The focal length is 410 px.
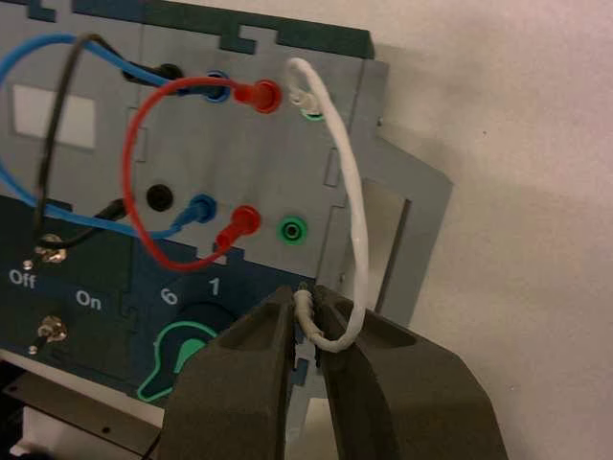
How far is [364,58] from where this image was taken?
15.6 centimetres

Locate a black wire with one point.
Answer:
(54, 126)

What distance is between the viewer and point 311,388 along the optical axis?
0.663 ft

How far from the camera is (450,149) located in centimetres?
23.5

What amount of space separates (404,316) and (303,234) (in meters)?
0.06

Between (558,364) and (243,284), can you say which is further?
(558,364)

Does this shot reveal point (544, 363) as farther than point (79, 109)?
Yes

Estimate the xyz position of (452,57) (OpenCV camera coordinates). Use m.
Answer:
(0.078, -0.092, 0.222)

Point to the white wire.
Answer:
[352, 192]

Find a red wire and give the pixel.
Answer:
[127,172]

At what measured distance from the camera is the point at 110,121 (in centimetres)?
18.3

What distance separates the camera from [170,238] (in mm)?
194

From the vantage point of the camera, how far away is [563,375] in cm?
26.0

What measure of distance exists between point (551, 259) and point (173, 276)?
8.31 inches

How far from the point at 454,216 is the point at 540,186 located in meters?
0.05

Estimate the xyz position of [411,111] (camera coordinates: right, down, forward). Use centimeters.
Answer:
(5.9, -6.7, 23.3)

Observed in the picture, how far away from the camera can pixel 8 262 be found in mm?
220

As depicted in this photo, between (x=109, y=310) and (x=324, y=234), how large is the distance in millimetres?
127

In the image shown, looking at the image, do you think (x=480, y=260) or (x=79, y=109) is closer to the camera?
(x=79, y=109)

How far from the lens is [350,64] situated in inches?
6.16
